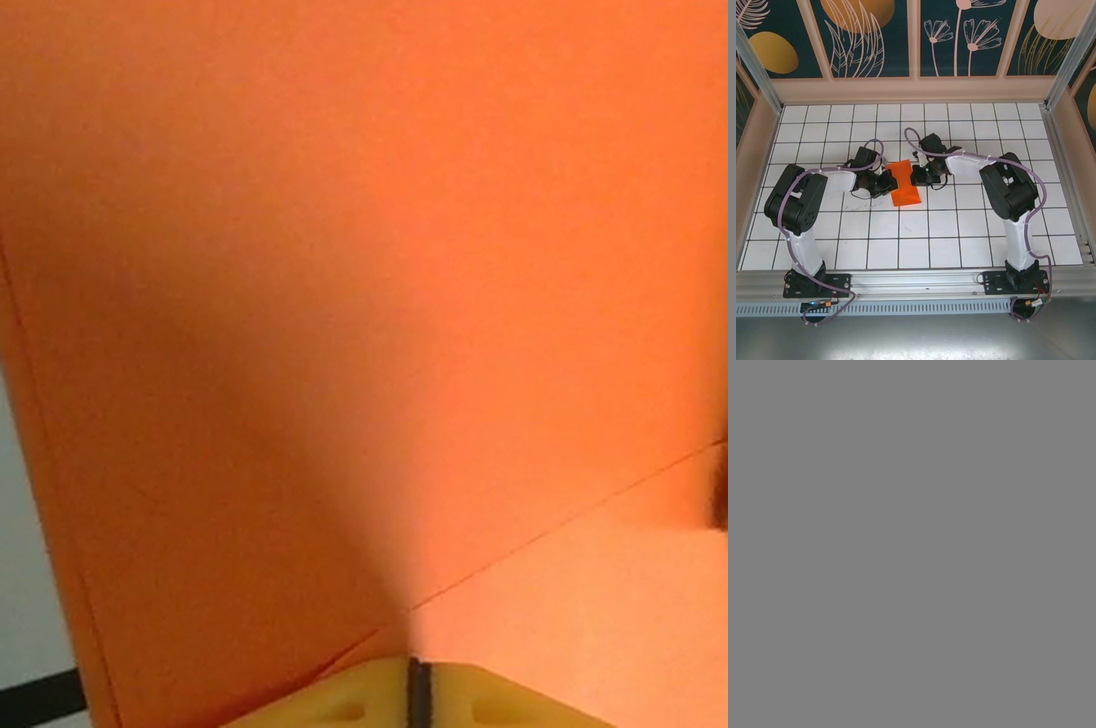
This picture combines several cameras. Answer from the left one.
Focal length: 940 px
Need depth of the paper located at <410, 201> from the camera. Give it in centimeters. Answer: 7.9 centimeters
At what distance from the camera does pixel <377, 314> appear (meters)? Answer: 0.080 meters
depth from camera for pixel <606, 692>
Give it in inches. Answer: 4.7 inches
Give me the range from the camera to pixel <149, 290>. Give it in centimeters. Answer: 6.7 centimeters
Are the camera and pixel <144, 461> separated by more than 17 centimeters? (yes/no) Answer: no
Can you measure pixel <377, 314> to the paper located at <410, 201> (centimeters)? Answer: 1.0 centimeters
